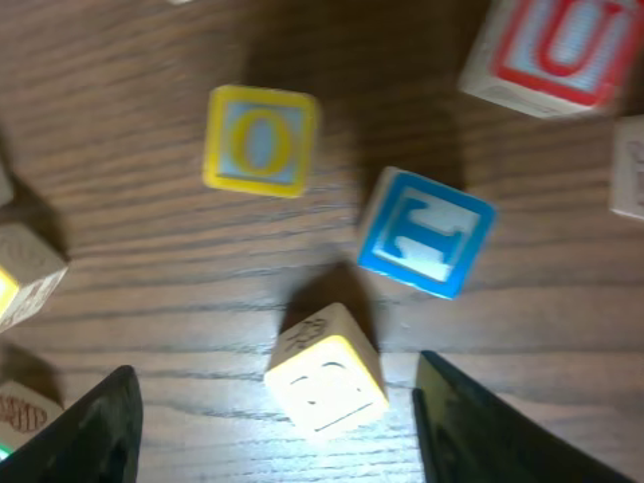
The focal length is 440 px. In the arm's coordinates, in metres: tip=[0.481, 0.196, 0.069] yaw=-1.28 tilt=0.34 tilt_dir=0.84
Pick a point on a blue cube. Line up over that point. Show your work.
Blue cube: pixel (427, 222)
Spot straight below the gripper: (302, 303)
Error right in the image: about 0.039 m
Error up in the image: about 0.035 m
Image right, in the arm's axes = (cos(yaw), sin(yaw)) = (cos(-1.28), sin(-1.28)) = (0.287, -0.958)
Image up, in the arm's axes = (-sin(yaw), cos(yaw)) = (0.958, 0.287)
Move = error right * image right + error up * image up = 0.039 * (0.287, -0.958) + 0.035 * (0.958, 0.287) = (0.045, -0.027) m
Goal = tip + move = (0.481, 0.196) + (0.045, -0.027) = (0.526, 0.169) m
Distance to move = sqrt(0.045^2 + (-0.027)^2) = 0.052 m
Lined up already (within 0.02 m)? 0.052 >= 0.02, so no
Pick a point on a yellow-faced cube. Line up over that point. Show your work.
Yellow-faced cube: pixel (322, 374)
Spot straight below the gripper: (302, 303)
Error right in the image: about 0.011 m
Error up in the image: about -0.014 m
Image right, in the arm's axes = (cos(yaw), sin(yaw)) = (cos(-1.28), sin(-1.28)) = (0.287, -0.958)
Image up, in the arm's axes = (-sin(yaw), cos(yaw)) = (0.958, 0.287)
Move = error right * image right + error up * image up = 0.011 * (0.287, -0.958) + (-0.014) * (0.958, 0.287) = (-0.010, -0.015) m
Goal = tip + move = (0.481, 0.196) + (-0.010, -0.015) = (0.471, 0.181) m
Distance to move = sqrt((-0.010)^2 + (-0.015)^2) = 0.018 m
Lined up already (within 0.02 m)? 0.018 < 0.02, so yes
